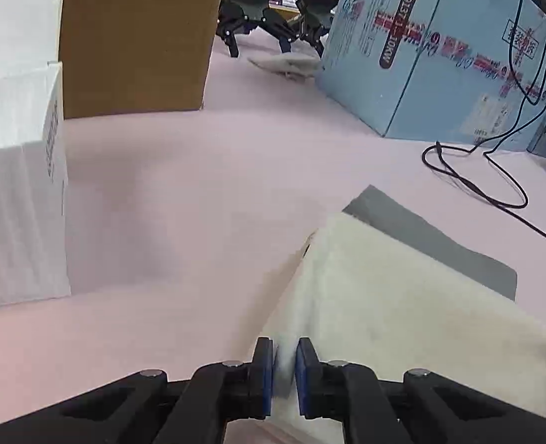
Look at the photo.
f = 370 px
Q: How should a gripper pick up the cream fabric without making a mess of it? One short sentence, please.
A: Pinch a raised fold gently and lift slowly so that whatever is touching it isn't dragged along.
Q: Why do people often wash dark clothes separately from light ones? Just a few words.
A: To stop dye from transferring
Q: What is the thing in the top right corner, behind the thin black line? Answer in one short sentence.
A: It is a light blue carton with red and dark printed markings.
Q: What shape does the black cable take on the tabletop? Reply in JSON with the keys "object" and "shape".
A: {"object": "black cable", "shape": "curved loop"}
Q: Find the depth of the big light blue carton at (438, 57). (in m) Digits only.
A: 0.400
